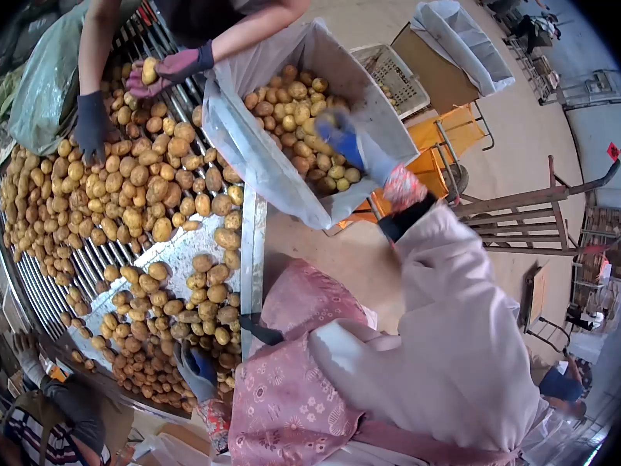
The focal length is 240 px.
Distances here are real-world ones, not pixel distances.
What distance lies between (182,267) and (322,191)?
42.1 centimetres

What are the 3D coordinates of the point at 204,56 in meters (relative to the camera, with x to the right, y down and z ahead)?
(-0.191, -0.332, 0.320)

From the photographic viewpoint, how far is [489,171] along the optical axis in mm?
1639

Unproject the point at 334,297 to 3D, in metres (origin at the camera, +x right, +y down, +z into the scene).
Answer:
(0.050, 0.134, 0.482)

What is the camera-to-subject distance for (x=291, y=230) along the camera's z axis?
1320 mm

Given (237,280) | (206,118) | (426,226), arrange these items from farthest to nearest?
(237,280) → (206,118) → (426,226)

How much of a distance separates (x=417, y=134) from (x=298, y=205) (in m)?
0.710

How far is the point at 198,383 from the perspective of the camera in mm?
394

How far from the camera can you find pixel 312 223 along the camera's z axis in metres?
0.501

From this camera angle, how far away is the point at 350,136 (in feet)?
1.237

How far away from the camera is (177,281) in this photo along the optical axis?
19.82 inches

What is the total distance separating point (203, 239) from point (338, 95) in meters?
0.512

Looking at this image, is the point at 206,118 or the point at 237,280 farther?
the point at 237,280

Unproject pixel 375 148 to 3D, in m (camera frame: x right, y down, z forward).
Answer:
(0.111, -0.144, 0.379)

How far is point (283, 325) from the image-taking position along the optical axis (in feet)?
1.384

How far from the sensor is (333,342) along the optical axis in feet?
0.922

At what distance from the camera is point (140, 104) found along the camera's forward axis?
0.413 meters

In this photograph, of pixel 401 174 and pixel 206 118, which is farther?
pixel 206 118

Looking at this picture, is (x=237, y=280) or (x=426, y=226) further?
(x=237, y=280)

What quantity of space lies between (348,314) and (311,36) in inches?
25.32

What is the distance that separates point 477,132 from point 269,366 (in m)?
1.249

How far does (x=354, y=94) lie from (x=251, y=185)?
350 millimetres

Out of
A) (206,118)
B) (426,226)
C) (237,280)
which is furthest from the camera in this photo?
(237,280)
